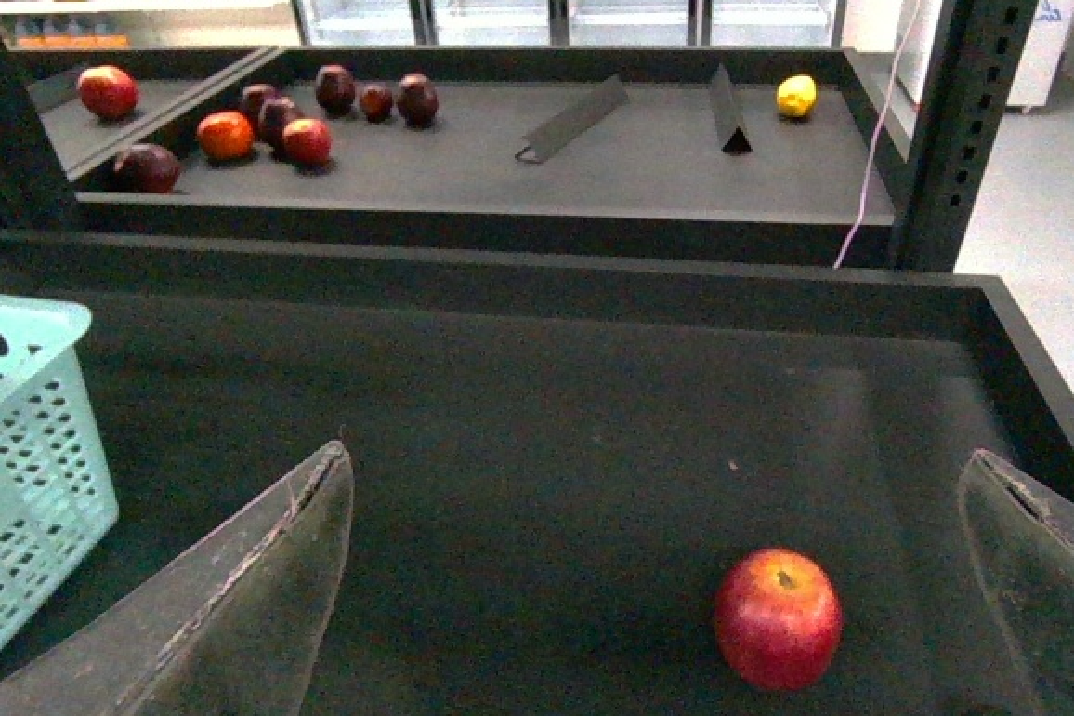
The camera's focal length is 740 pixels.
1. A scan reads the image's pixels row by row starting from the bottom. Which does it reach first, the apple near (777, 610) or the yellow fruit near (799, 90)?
the apple
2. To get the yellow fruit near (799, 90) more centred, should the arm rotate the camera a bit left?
no
